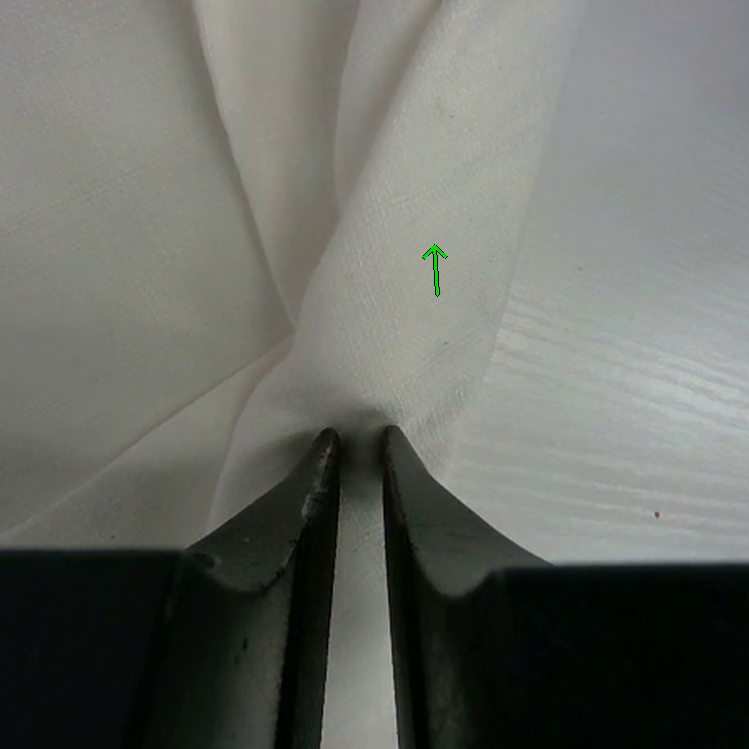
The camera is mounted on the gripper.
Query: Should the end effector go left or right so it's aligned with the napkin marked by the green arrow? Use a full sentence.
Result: Relative to my fingers, the napkin marked by the green arrow is on my right.
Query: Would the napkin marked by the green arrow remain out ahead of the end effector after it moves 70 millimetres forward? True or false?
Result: False.
